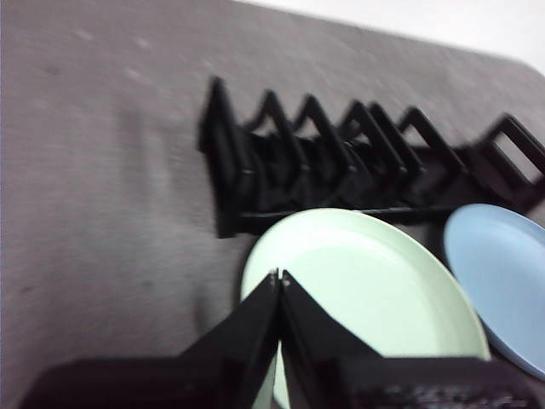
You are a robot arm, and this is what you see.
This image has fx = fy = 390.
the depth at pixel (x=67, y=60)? Depth: 41.7 centimetres.
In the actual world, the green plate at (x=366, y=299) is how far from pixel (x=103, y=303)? Roughly 20.8 centimetres in a straight line.
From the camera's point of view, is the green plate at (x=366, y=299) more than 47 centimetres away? no
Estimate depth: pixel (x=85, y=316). 25.3 centimetres.
